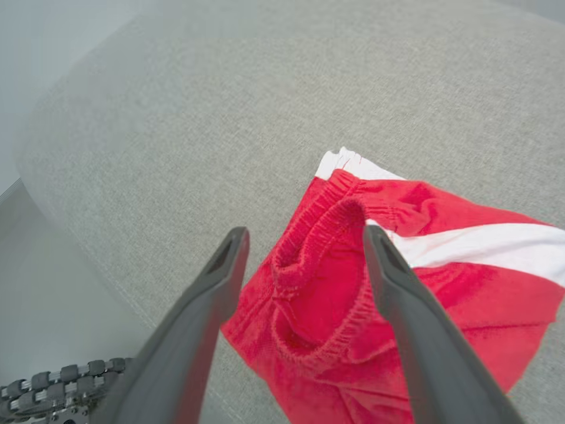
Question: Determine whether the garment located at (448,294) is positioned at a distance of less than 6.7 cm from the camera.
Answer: no

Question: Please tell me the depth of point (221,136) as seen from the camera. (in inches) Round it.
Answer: 11

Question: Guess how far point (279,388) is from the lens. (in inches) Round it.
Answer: 7

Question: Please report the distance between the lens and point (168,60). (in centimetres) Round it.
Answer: 34

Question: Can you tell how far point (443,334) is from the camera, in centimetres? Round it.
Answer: 6

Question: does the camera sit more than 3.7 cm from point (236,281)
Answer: yes

